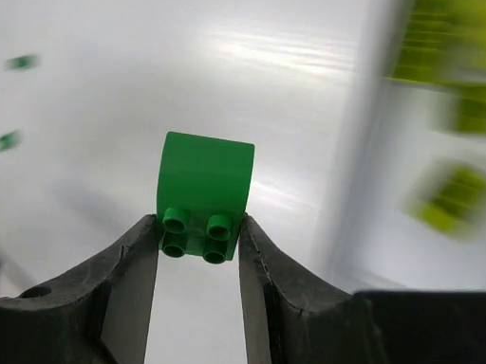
The real-world width of the green lego is close to 3 cm.
The longest visible dimension of the green lego is 5 cm.
The range from the camera to the yellow-green legos is 24 cm.
The depth of the green lego is 13 cm.
